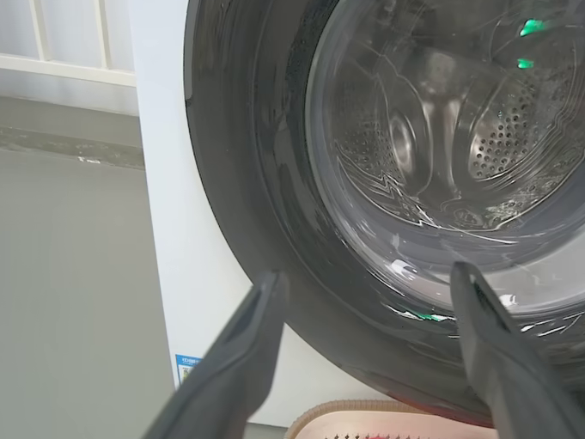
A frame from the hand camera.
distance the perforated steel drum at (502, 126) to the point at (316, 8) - 18.7 centimeters.
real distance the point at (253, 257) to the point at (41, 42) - 100.8 centimeters.
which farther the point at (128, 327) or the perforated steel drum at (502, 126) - The point at (128, 327).
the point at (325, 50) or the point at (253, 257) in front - The point at (325, 50).
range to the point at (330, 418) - 45.3 centimeters.
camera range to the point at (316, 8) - 29.3 centimeters.
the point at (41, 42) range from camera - 109.0 centimeters.
